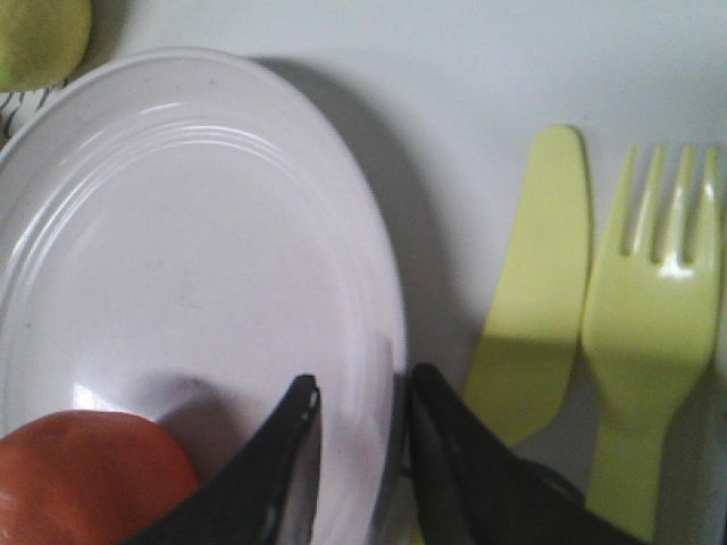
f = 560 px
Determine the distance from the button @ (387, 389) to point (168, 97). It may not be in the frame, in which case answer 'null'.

null

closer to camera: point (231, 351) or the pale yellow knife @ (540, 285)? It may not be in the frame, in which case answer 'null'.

the pale yellow knife @ (540, 285)

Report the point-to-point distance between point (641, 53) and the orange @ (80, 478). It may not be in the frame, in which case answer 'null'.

167 mm

